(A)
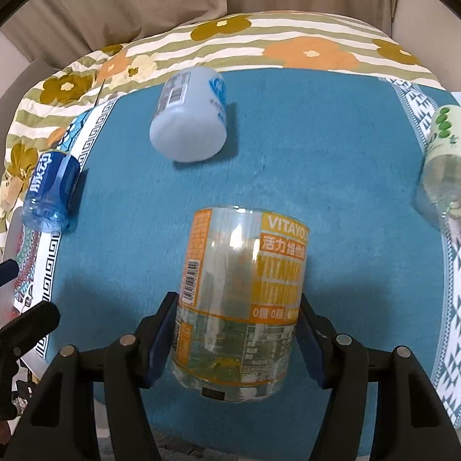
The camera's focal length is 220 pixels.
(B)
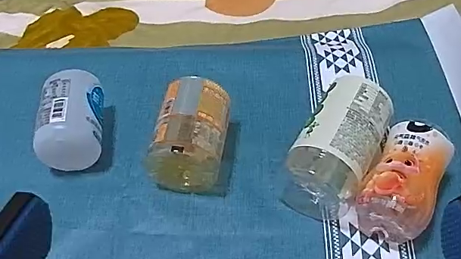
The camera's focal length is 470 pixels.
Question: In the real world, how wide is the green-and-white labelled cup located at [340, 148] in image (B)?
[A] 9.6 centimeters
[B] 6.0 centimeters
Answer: [B]

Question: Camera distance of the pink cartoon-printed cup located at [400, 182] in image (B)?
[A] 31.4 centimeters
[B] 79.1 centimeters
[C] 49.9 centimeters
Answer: [A]

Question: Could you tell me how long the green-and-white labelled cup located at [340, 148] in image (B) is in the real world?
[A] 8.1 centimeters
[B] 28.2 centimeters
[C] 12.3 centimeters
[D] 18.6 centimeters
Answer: [C]

